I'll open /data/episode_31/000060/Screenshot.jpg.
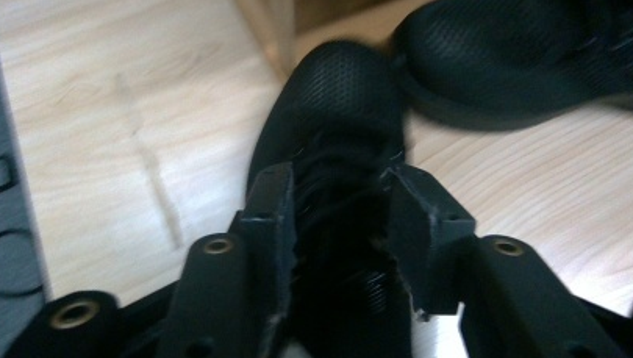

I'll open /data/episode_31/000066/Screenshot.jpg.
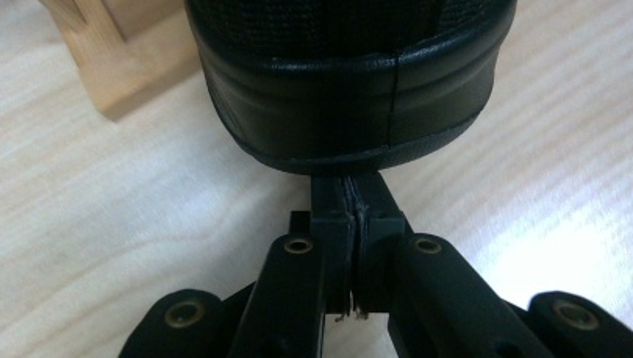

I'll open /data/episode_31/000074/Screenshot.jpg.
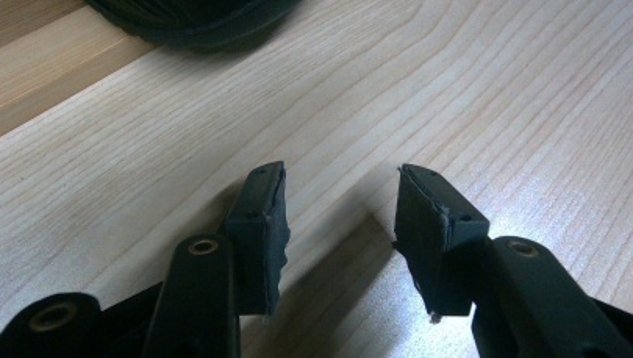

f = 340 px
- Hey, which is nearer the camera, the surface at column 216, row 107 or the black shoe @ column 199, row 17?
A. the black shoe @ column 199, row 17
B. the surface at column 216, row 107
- A
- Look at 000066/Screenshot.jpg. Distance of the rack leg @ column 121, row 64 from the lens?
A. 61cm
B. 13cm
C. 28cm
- B
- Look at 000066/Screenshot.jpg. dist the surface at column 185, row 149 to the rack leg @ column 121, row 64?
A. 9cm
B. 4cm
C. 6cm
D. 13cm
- B
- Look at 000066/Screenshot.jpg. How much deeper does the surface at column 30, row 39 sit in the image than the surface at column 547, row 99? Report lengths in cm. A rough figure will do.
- 2cm
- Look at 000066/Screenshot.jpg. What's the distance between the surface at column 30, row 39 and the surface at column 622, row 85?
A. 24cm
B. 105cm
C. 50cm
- A
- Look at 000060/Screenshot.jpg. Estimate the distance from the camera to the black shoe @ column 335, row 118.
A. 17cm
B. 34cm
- A
